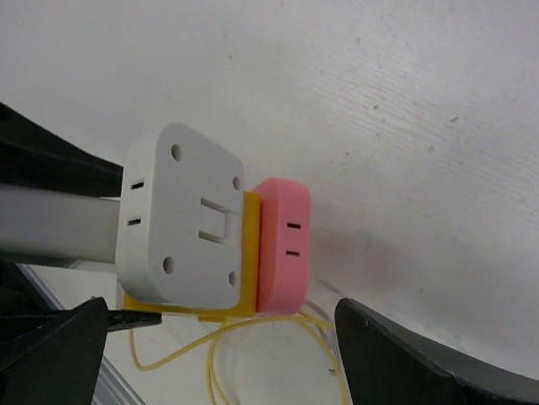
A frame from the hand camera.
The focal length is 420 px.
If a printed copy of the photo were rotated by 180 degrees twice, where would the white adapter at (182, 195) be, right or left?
Left.
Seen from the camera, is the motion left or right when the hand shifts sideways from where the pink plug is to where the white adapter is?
Left.
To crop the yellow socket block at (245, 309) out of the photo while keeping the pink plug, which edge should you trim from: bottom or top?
Bottom.
